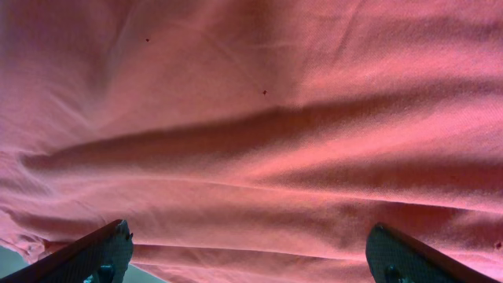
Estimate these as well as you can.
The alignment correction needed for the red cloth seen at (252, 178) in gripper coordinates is 0.002 m right and 0.026 m down.
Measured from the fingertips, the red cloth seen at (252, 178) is 0.082 m away.
